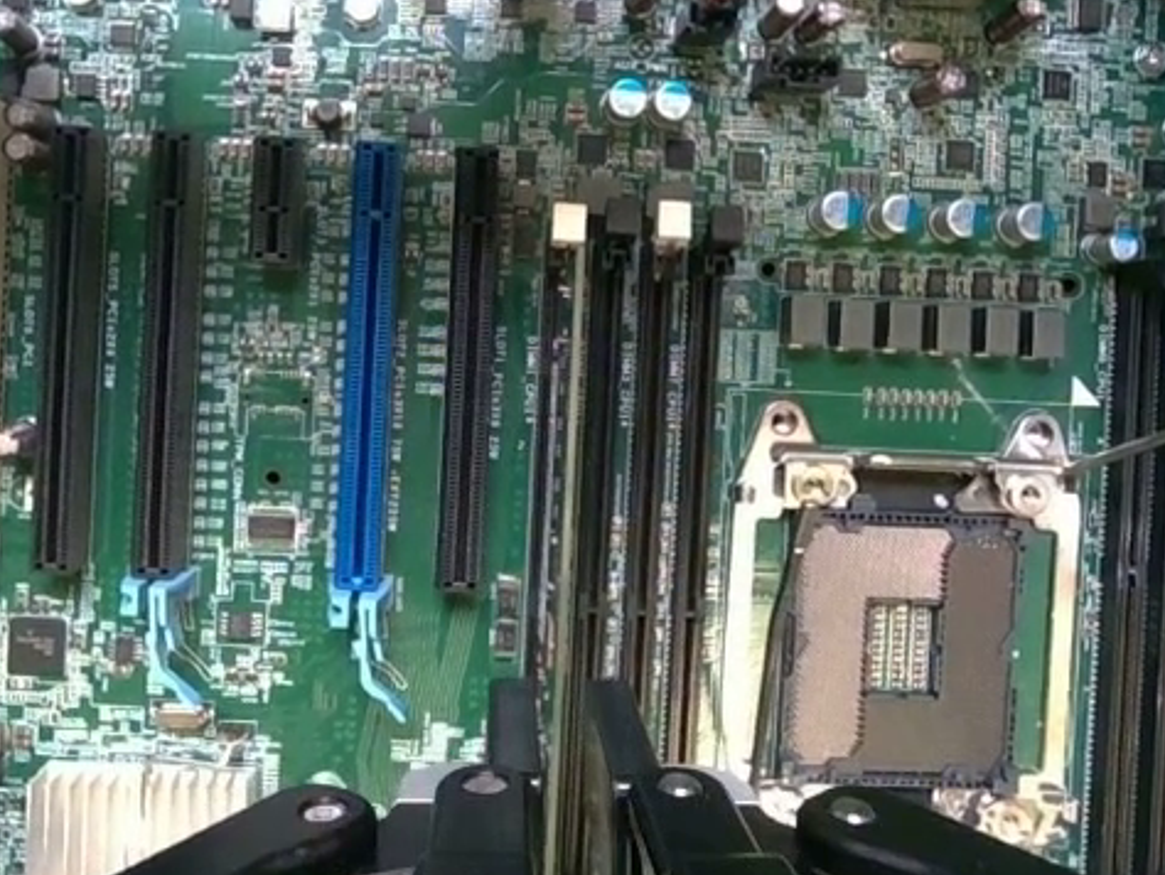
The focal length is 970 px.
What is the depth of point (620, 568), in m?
0.204
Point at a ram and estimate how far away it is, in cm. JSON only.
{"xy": [566, 485], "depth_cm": 20.3}
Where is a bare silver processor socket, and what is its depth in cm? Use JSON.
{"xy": [913, 635], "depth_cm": 20.7}
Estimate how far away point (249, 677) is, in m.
0.203
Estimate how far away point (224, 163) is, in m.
0.203
